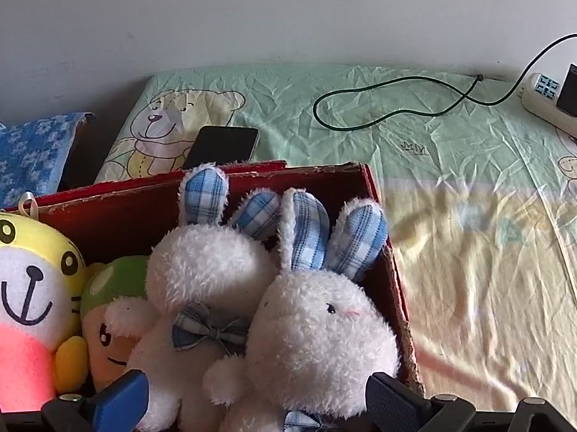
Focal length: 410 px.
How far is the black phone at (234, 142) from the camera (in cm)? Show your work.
Actual size ≈ 7.8 cm
Endpoints: (190, 148), (258, 140)
Size in pixels = √((258 - 190)² + (148 - 140)²) = 68 px
Distance from the camera = focal length · actual size / size in pixels = 410 · 7.8 / 68 = 47.0 cm
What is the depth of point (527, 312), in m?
0.311
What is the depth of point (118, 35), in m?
0.521
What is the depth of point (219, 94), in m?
0.518
